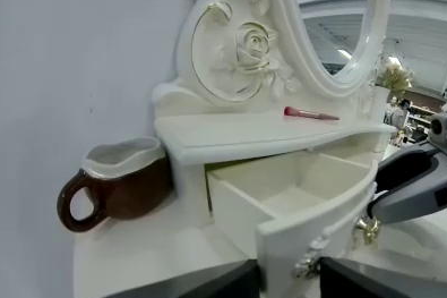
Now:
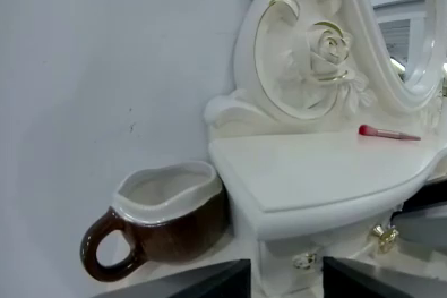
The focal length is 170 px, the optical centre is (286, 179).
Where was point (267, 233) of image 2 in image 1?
[188, 161]
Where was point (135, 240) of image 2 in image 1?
[99, 197]
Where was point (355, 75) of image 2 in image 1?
[280, 65]
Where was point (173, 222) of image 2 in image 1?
[128, 178]
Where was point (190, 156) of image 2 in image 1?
[139, 134]
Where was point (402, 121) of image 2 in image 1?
[329, 105]
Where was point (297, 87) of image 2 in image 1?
[228, 76]
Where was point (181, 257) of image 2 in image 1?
[136, 213]
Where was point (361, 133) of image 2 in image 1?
[286, 113]
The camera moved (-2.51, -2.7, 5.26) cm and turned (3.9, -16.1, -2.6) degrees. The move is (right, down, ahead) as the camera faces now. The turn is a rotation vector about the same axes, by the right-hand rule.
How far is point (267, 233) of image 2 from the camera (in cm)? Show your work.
Match in image 1: (188, 161)
Lens distortion: too large to triangulate
Depth by eye ≈ 6.2 cm
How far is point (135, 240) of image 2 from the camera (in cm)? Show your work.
Match in image 1: (99, 197)
Lens distortion: too large to triangulate
Depth by eye ≈ 9.6 cm
